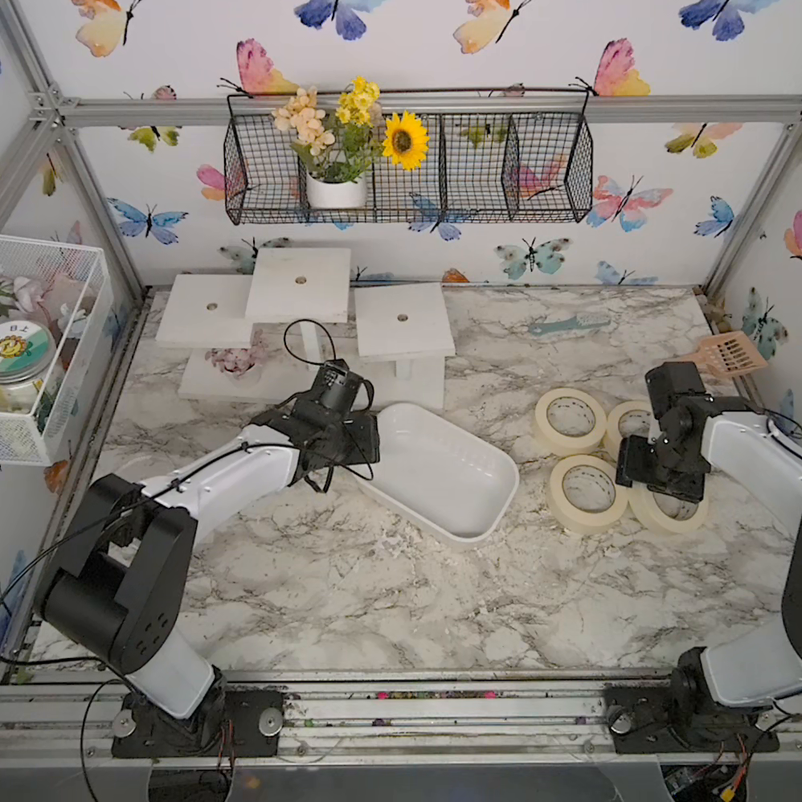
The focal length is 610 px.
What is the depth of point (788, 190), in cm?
104.5
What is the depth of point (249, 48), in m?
0.906
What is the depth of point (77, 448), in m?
1.056
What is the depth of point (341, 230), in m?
1.179
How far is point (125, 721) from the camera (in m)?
0.746
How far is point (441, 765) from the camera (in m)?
0.729
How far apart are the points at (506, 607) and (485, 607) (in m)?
0.029
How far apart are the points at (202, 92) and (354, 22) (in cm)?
26.4
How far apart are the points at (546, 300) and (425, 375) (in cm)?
32.0
